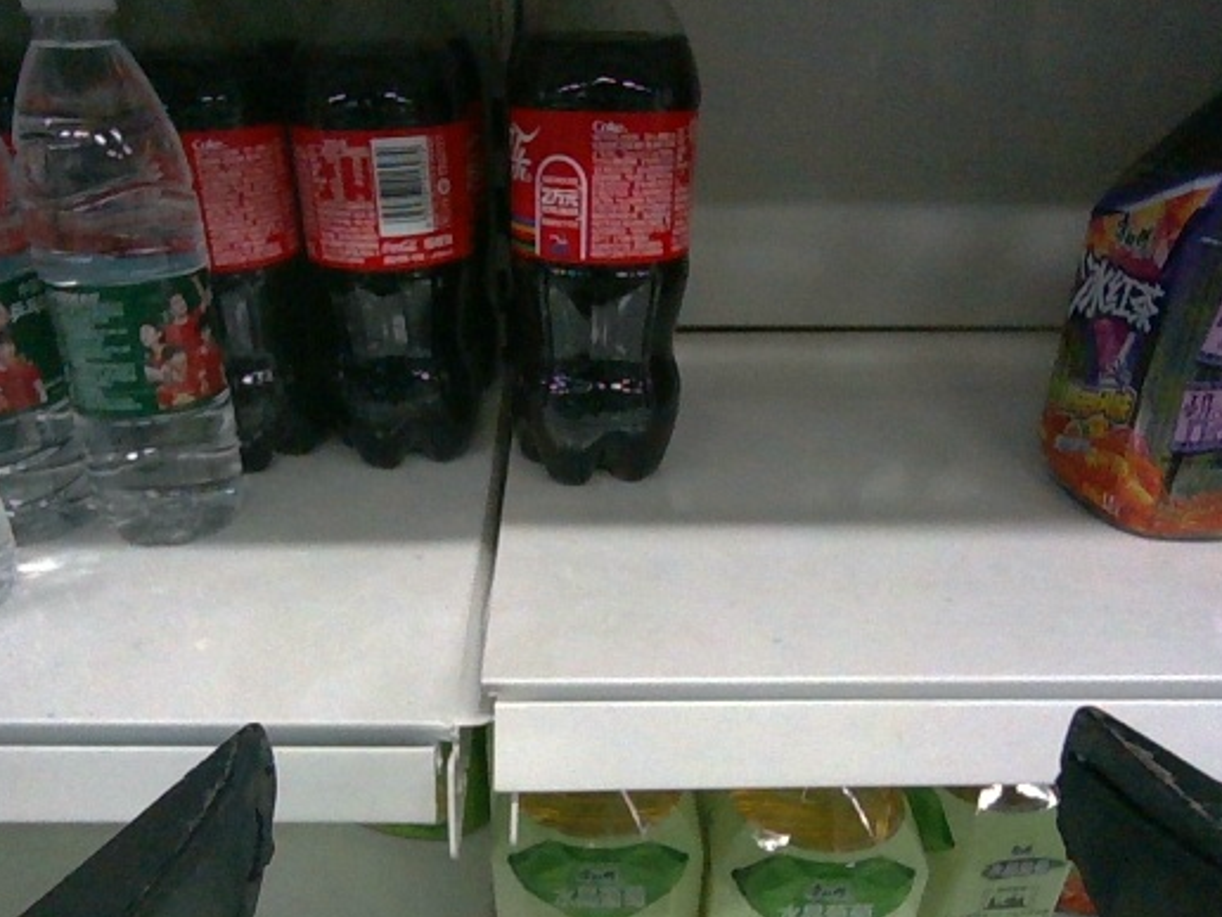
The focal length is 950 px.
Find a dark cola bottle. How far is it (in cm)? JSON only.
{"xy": [600, 65], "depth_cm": 36.2}
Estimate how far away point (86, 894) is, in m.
0.074
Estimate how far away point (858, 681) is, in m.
0.315
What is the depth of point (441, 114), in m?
0.395
